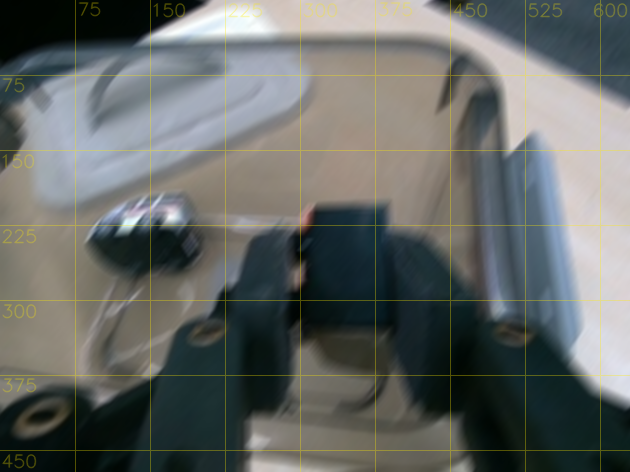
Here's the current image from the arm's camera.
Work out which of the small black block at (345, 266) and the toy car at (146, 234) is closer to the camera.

the small black block

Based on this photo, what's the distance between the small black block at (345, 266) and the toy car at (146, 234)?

184 mm

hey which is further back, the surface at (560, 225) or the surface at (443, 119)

the surface at (443, 119)

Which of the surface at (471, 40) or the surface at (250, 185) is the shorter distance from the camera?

the surface at (250, 185)

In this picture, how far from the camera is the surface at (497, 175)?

143 mm

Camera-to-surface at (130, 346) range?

259 mm

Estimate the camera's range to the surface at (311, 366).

242 mm

